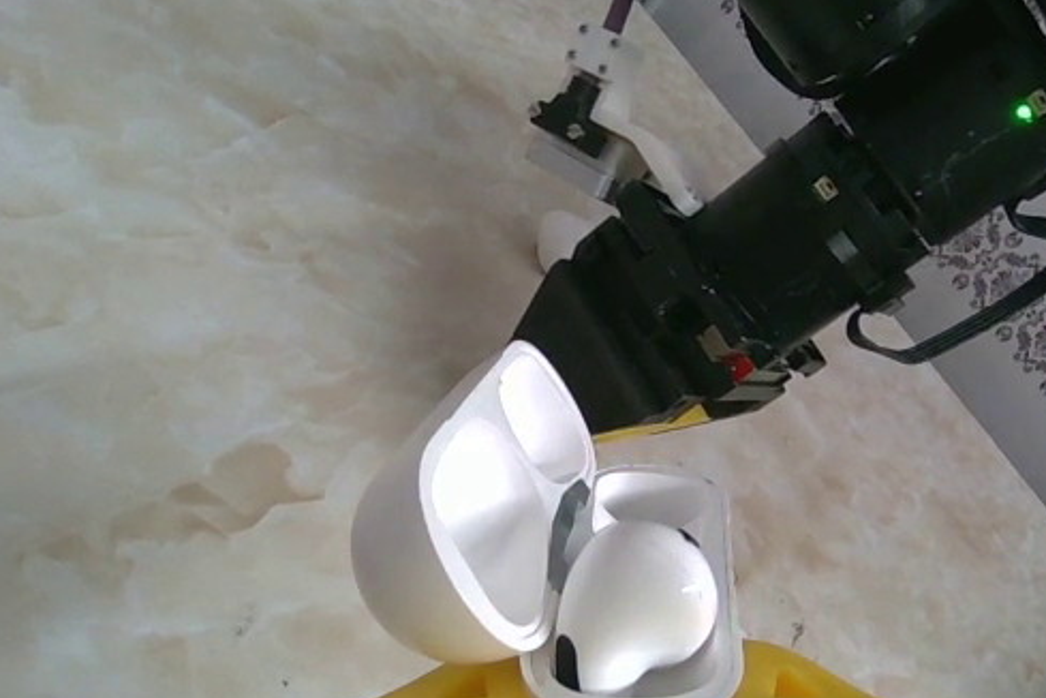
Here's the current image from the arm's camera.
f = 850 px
Operator: From the camera's view, is the claim 'the lid at [454, 542] is not right of the earbud at [640, 596]' mistaken?
(1) no (2) yes
Robot: (1)
Operator: In the camera view, does sliding the lid at [454, 542] toward the earbud at [640, 596] mean moving it right or left?
(1) right (2) left
Robot: (1)
